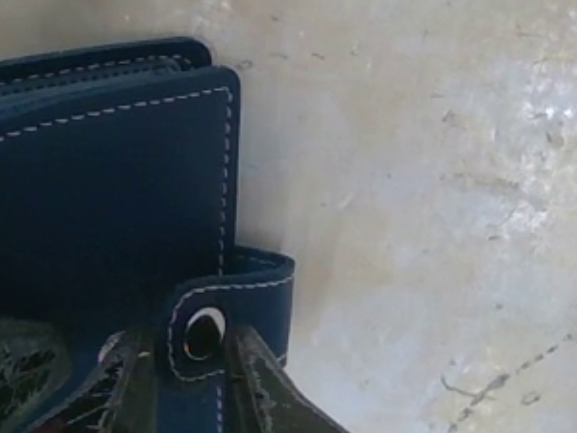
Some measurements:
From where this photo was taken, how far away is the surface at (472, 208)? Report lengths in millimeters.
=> Close to 170 mm.
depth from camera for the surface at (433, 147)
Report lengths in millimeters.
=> Its depth is about 167 mm.
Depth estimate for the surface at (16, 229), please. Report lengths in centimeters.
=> Around 12.8 cm.
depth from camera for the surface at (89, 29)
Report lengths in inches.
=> The camera is 6.3 in from the surface at (89, 29).
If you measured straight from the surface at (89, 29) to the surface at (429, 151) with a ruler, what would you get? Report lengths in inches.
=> Around 2.8 in, point to point.
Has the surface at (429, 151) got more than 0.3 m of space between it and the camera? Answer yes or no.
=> No.
